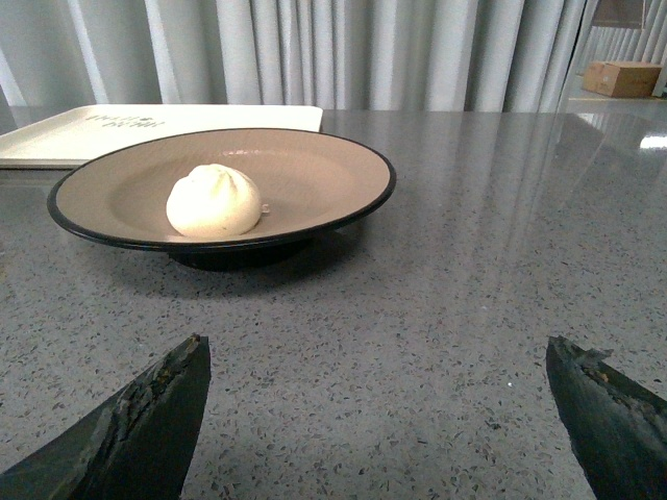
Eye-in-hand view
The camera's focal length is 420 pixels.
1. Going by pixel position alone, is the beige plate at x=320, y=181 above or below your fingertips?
Above.
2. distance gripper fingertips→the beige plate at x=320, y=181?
~23.7 cm.
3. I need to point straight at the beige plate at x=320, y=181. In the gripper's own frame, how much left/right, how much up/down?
1.9 cm left; 4.3 cm down.
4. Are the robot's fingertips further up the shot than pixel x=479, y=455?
Yes.
